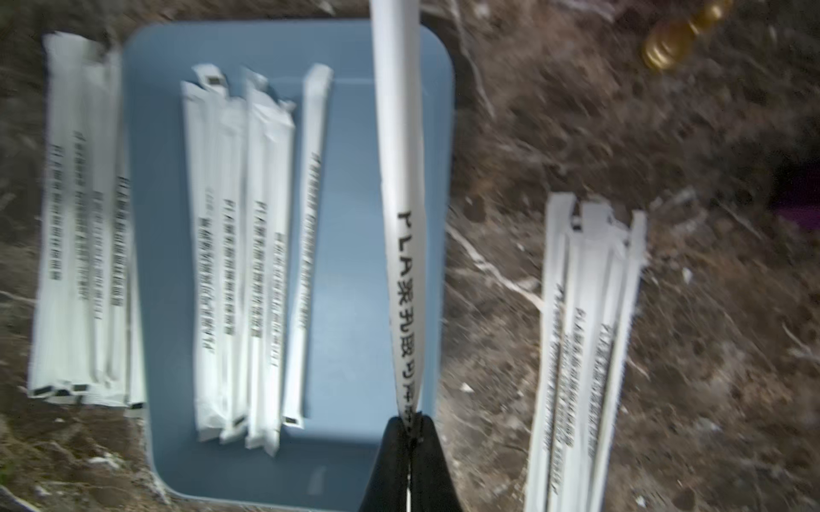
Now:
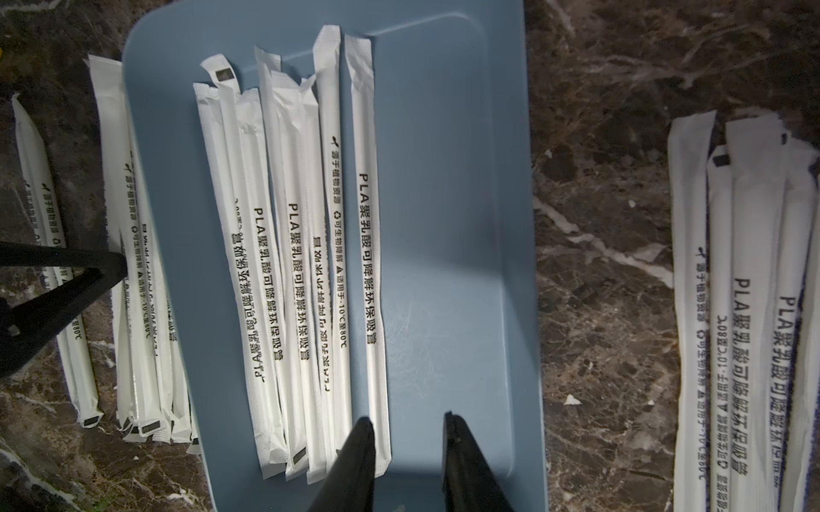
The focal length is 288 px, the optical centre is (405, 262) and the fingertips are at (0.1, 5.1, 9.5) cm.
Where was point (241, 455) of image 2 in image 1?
[181, 416]
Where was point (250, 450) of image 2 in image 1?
[188, 414]
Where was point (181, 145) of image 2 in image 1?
[163, 134]
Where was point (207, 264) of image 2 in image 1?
[173, 241]
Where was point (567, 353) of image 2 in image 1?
[466, 351]
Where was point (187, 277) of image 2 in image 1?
[152, 250]
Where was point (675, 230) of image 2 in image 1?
[545, 270]
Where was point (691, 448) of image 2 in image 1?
[541, 427]
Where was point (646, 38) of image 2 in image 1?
[540, 134]
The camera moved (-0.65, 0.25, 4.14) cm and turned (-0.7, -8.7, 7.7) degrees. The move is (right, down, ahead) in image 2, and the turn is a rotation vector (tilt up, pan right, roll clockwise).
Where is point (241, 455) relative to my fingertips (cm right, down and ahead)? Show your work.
Match in image 1: (181, 416)
Lens distortion: small
With the camera's turn undone = (181, 416) rotated by (0.7, 8.7, -7.7) degrees = (265, 421)
Parallax in y = 421 - 455 = -34 px
Pixels from centre = 421 - 262 = 159 px
Depth = (focal length · move down - pixels from centre · move ahead) / parallax = (288 · 0.25 - 159 · 4.14) / (-34) = (72 - 658.26) / (-34) = -586.26 / (-34) = 17.2 cm
Right of the camera ≈ -9.8 cm
Down from the camera ≈ 10.7 cm
From the fingertips = (right, down, depth) - fingertips = (-9.8, 10.7, 17.2) - (0.1, 5.1, 9.5) = (-9.9, 5.6, 7.7) cm
Between the fingers? no
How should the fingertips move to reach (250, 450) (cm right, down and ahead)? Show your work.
Match in image 1: (188, 414)
Lens distortion: small
With the camera's turn undone = (188, 414) rotated by (0.7, 8.7, -7.7) degrees = (270, 419)
Parallax in y = 419 - 450 = -31 px
Pixels from centre = 419 - 262 = 157 px
Depth = (focal length · move down - pixels from centre · move ahead) / parallax = (288 · 0.25 - 157 · 4.14) / (-31) = (72 - 649.98) / (-31) = -577.98 / (-31) = 18.6 cm
Right of the camera ≈ -10.1 cm
Down from the camera ≈ 11.3 cm
From the fingertips = (right, down, depth) - fingertips = (-10.1, 11.3, 18.6) - (0.1, 5.1, 9.5) = (-10.2, 6.2, 9.1) cm
Between the fingers? no
